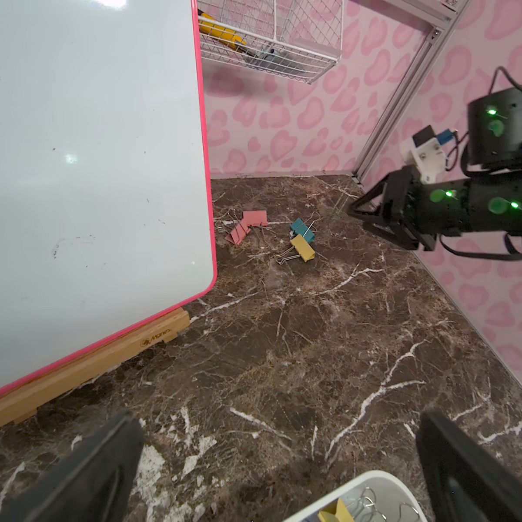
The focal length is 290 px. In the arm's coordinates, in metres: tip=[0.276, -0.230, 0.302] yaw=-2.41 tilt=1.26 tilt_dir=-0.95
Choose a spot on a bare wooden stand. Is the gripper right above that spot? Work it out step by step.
Bare wooden stand: pixel (15, 406)
Where the gripper would land: (188, 518)
Error right in the image: about -0.169 m
Error up in the image: about 0.063 m
Image right, in the arm's axes = (cos(yaw), sin(yaw)) = (cos(-2.41), sin(-2.41)) = (-0.744, -0.668)
Image up, in the arm's axes = (-sin(yaw), cos(yaw)) = (0.668, -0.744)
Move = error right * image right + error up * image up = -0.169 * (-0.744, -0.668) + 0.063 * (0.668, -0.744) = (0.168, 0.066) m
Goal = tip + move = (0.276, -0.230) + (0.168, 0.066) = (0.444, -0.164) m
Length of the move = sqrt(0.168^2 + 0.066^2) = 0.180 m
Lined up (within 0.02 m)? 0.180 >= 0.02, so no
